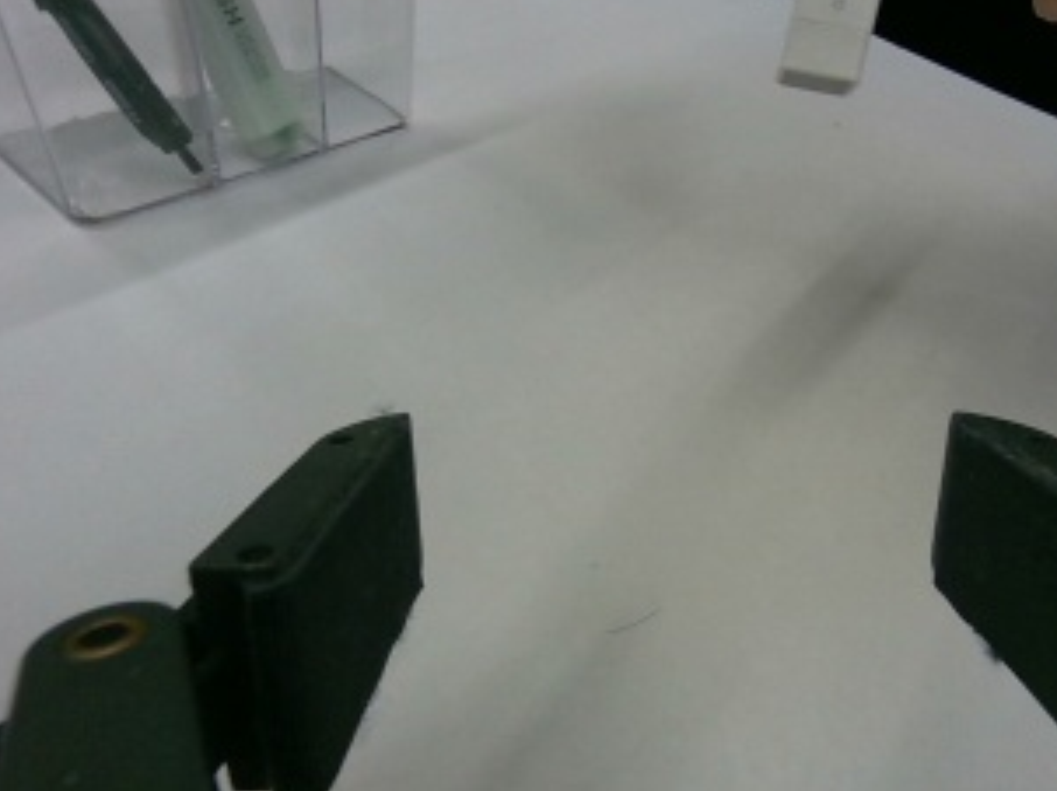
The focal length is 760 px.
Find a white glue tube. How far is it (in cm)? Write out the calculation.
Location: (246, 71)
Edges: (210, 81), (275, 53)
Size in pixels = sqrt((275 - 210)**2 + (81 - 53)**2) = 71 px
True size ~ 2.1 cm
Distance from the camera = focal length * true size / size in pixels = 760 * 2.1 / 71 = 22.5 cm
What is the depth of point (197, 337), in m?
0.202
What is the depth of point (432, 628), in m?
0.160
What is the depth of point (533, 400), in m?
0.212
